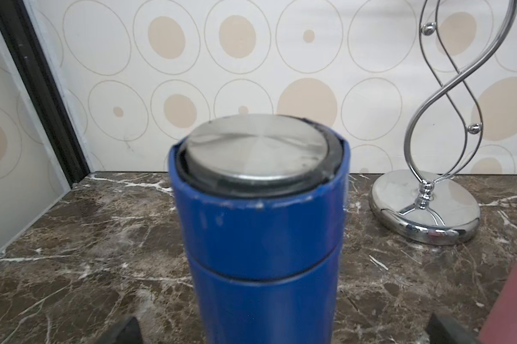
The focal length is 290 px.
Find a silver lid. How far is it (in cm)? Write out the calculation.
Position in the image: (260, 147)
Edge pixels: (185, 144), (327, 152)
Size in the image = sqrt((327 - 185)**2 + (152 - 144)**2) = 142 px
Physical size ~ 4.7 cm
Depth = focal length * physical size / size in the image = 290 * 4.7 / 142 = 9.6 cm
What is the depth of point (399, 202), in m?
0.398
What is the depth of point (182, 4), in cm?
42.5
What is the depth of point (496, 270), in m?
0.327
